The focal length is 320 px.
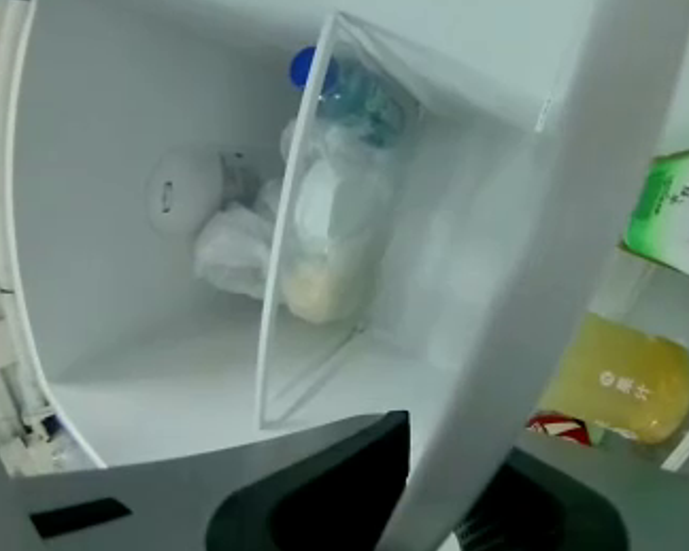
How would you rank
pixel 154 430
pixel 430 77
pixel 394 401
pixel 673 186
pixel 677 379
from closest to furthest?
pixel 673 186 < pixel 677 379 < pixel 430 77 < pixel 154 430 < pixel 394 401

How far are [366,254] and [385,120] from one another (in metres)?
0.196

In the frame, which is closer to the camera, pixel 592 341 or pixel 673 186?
pixel 673 186

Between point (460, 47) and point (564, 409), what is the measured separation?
304mm

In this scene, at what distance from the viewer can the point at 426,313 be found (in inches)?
20.86

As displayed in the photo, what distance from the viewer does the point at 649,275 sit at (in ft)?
0.936

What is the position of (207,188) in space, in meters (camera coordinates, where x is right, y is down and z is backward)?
(-0.185, -0.112, -0.420)

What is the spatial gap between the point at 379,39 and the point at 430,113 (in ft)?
0.781

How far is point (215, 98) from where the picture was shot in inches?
14.93

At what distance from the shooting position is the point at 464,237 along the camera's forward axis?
0.465 m

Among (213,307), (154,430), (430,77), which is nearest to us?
(430,77)

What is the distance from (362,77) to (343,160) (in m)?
0.086

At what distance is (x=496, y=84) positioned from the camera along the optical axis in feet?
0.773

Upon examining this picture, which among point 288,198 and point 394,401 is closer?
point 288,198

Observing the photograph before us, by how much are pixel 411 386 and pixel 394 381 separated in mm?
28

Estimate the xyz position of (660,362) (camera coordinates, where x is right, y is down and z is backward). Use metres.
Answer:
(0.246, 0.079, -0.176)

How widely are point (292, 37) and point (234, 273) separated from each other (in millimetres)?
290

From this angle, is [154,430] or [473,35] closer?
[473,35]

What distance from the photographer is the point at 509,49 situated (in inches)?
6.48

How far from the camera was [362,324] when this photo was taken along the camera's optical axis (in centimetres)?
58.5

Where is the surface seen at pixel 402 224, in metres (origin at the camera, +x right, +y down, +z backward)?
(0.093, -0.083, -0.510)

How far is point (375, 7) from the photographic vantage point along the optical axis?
0.570 feet

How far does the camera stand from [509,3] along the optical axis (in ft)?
0.375
